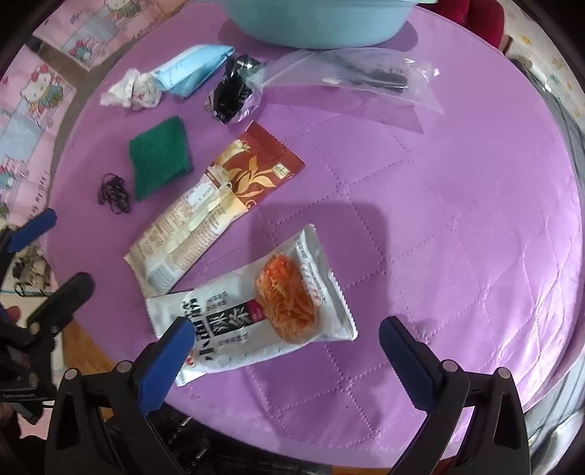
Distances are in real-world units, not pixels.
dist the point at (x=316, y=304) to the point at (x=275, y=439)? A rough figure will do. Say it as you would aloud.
Five inches.
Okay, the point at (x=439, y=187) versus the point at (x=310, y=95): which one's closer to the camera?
The point at (x=439, y=187).
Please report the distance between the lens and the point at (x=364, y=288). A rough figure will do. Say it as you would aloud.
Five inches.
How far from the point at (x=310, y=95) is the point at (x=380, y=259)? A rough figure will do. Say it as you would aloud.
Six inches.
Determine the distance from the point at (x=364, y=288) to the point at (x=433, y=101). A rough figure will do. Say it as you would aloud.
Six inches.
